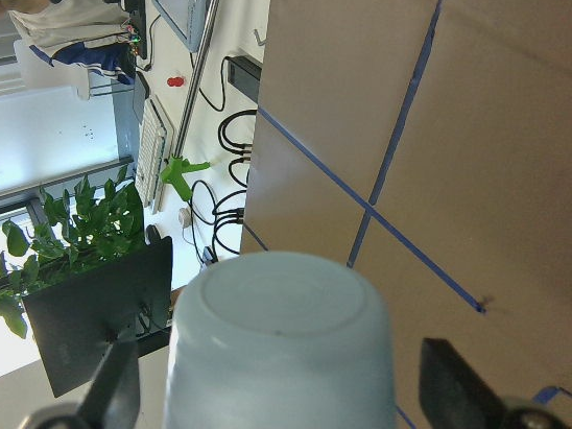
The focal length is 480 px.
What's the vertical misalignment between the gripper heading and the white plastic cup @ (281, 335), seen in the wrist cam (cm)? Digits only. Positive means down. -2.3
